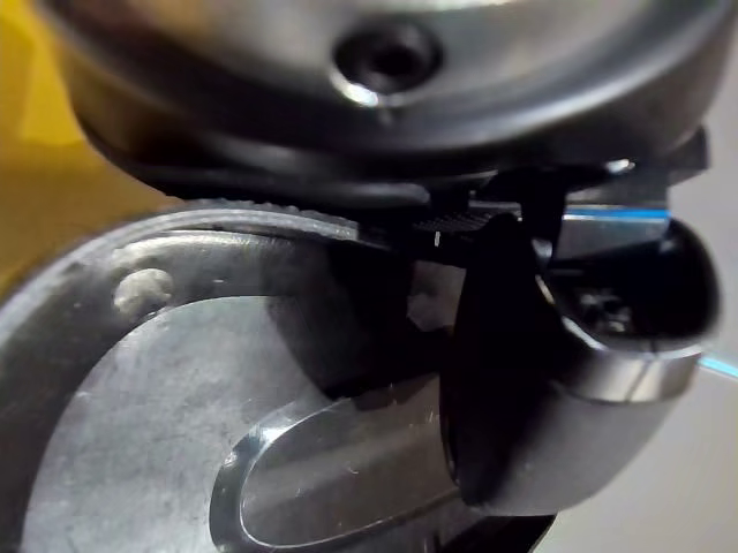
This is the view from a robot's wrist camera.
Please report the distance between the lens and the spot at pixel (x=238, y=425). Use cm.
8.5 centimeters
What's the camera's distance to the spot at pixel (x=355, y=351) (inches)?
3.6 inches
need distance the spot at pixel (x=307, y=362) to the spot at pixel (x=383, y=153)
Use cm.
5.7 centimeters
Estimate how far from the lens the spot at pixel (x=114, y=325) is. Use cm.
6.5 centimeters
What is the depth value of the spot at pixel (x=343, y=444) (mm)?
103 millimeters
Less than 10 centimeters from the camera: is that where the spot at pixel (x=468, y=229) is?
yes
